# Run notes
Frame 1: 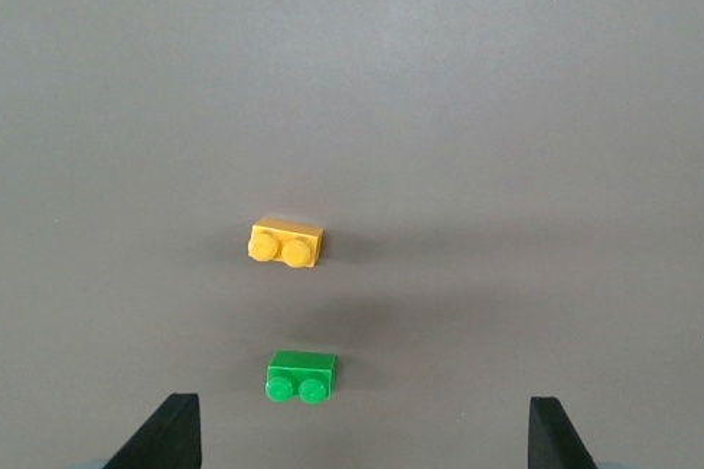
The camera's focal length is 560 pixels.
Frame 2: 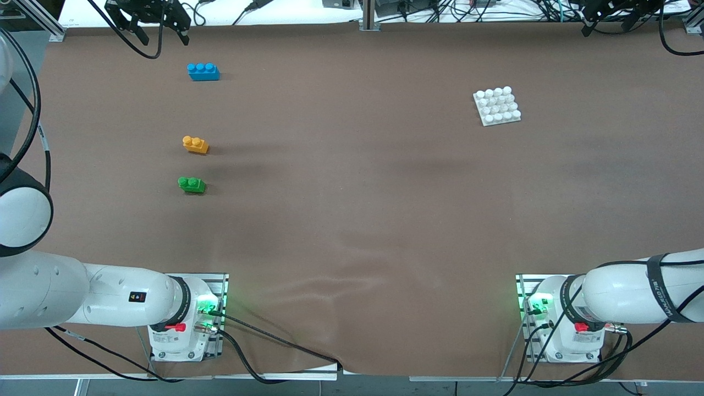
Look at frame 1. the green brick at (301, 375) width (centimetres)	6.7
